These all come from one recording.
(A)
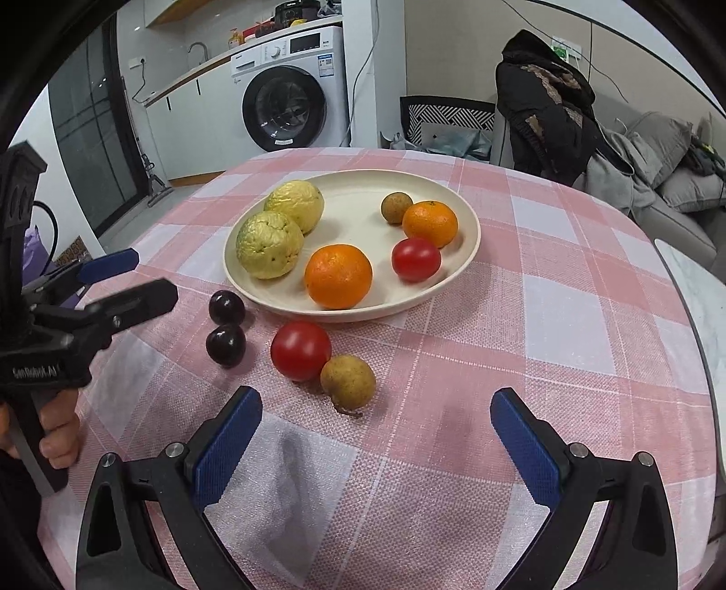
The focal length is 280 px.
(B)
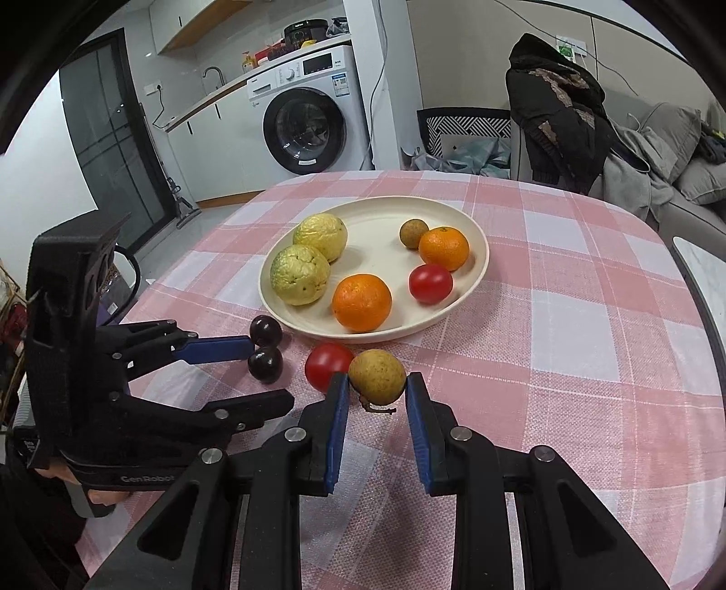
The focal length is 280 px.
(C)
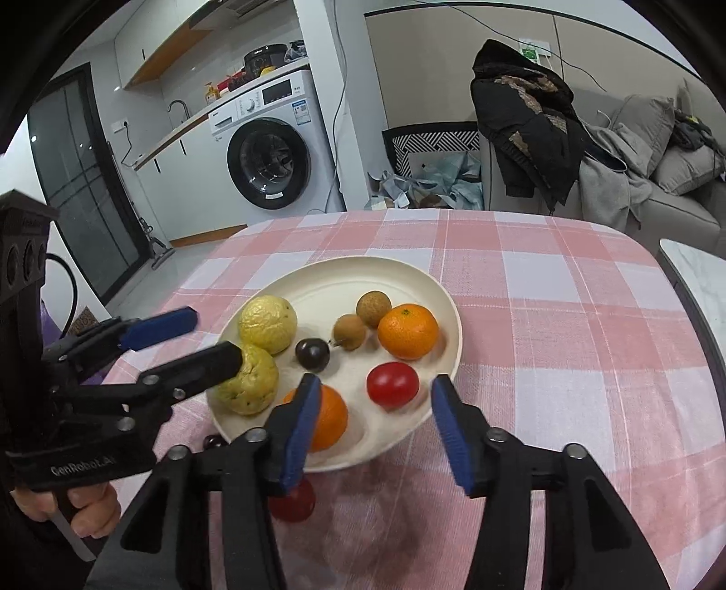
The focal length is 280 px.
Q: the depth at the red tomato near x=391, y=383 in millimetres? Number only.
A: 155
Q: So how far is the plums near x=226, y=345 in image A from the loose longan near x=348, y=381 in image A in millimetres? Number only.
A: 75
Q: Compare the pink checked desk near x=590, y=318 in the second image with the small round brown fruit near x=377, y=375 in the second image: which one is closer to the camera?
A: small round brown fruit
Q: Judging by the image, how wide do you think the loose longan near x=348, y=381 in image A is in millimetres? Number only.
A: 26
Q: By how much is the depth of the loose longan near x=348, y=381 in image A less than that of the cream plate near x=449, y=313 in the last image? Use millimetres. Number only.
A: 73
